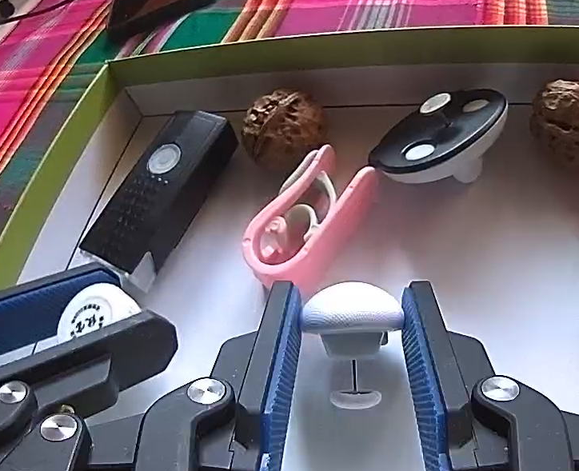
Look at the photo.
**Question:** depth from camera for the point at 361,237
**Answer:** Around 6.0 in.

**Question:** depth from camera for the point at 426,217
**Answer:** Around 5.9 in.

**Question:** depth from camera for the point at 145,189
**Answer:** Around 6.4 in.

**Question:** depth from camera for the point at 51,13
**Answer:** Around 13.9 in.

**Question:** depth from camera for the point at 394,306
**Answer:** Around 4.5 in.

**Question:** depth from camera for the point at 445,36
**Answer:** Around 5.6 in.

